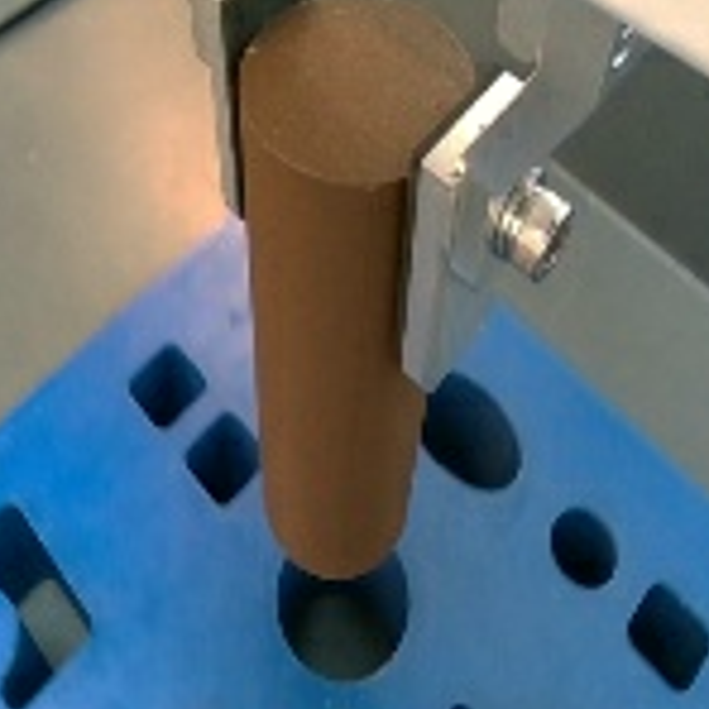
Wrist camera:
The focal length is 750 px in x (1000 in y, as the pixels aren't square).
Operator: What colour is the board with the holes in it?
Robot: The board is blue.
Operator: Check whether the spot at pixel (x=601, y=615) lies at a greater depth than the peg located at (x=342, y=299). (Y/N)
Robot: Y
Operator: Say the depth of the spot at pixel (x=697, y=294). No need to be exact. Reply in plain English.
Robot: I'd say 37 cm.
Operator: how much deeper in the frame is the spot at pixel (x=692, y=361) than the spot at pixel (x=629, y=447)
No need to be exact. Reply in plain English.
Robot: Approximately 8 cm.
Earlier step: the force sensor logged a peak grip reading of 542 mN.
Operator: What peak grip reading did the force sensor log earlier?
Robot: The force sensor logged a peak grip reading of 542 mN.
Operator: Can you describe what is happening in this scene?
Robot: A metal gripper is holding a brown cylinder upright above a blue board. The board has round, oval and square-looking holes, and the cylinder's lower end is near a round hole. A plain greyish-beige surface is visible around the board.
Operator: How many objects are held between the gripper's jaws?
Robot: One object is held between the jaws.
Operator: Please compute the straight-line distance between the peg located at (x=342, y=299) and the spot at pixel (x=601, y=615). No need to be exact. Reply in plain English.
Robot: Close to 16 cm.
